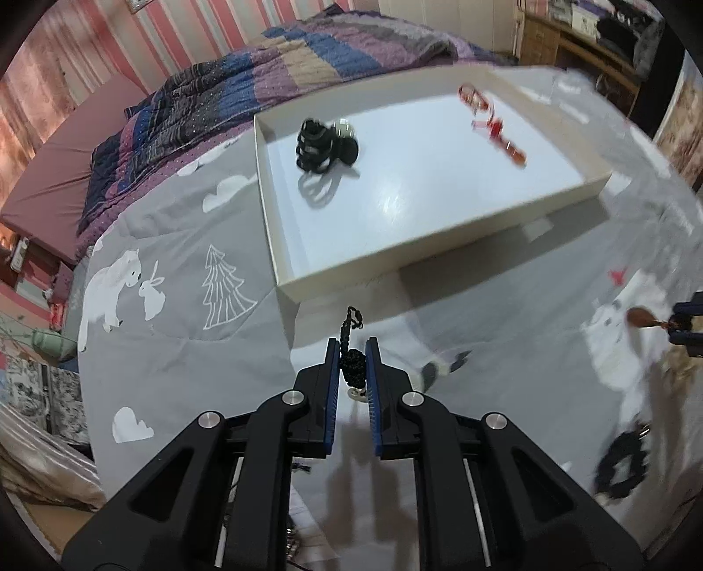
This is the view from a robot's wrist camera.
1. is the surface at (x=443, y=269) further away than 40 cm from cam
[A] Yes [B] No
B
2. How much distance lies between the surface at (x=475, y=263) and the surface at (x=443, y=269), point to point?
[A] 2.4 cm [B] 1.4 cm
A
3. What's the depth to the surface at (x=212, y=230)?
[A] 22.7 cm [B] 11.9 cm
A
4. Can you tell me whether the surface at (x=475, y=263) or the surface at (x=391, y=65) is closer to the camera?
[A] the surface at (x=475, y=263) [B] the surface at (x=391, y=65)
A
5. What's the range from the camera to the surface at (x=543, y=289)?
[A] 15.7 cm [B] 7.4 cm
A
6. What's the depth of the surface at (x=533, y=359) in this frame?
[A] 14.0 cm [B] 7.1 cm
A
